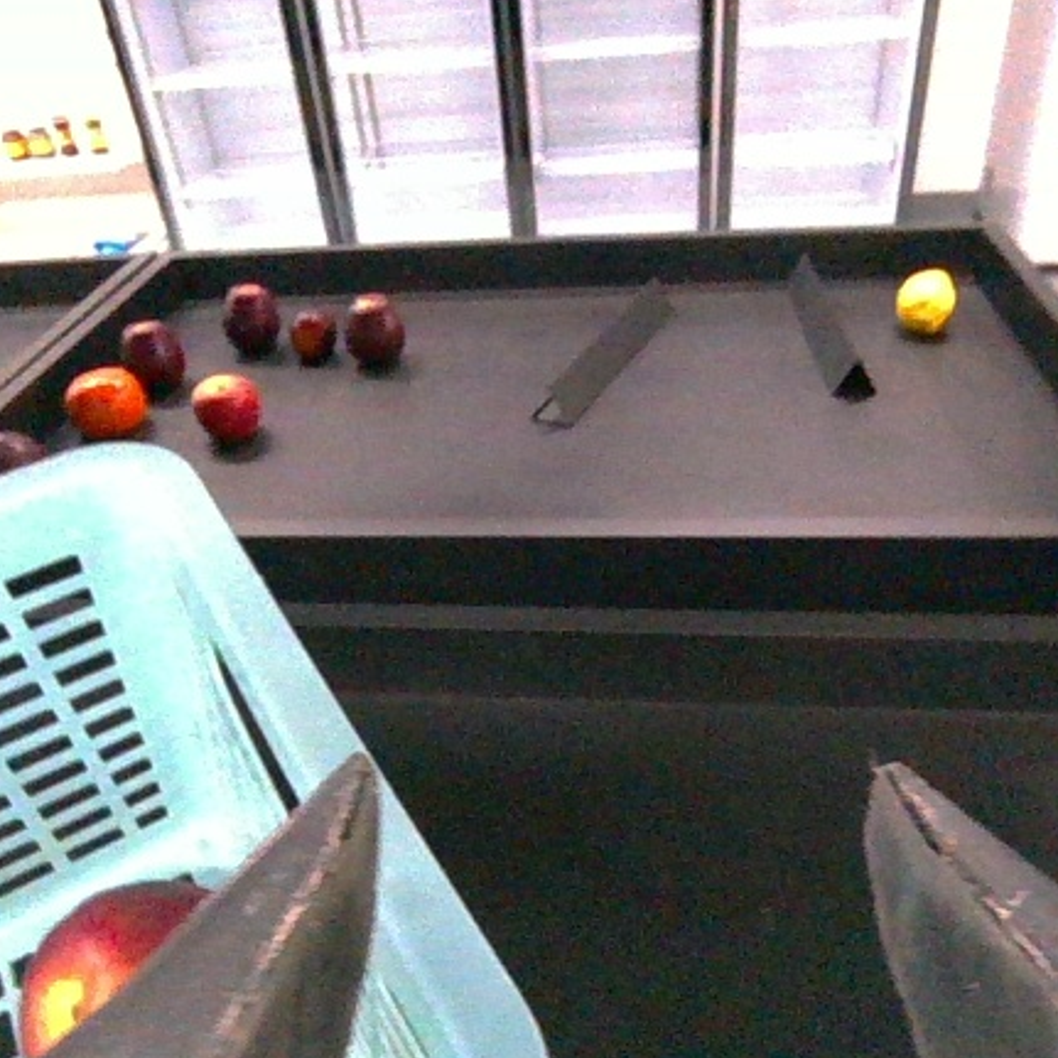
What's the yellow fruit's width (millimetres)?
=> The width across the yellow fruit works out to 69 mm.
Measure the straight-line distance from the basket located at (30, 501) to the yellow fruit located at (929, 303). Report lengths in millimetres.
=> Measured in 3D, the distance from the basket to the yellow fruit is 1071 mm.
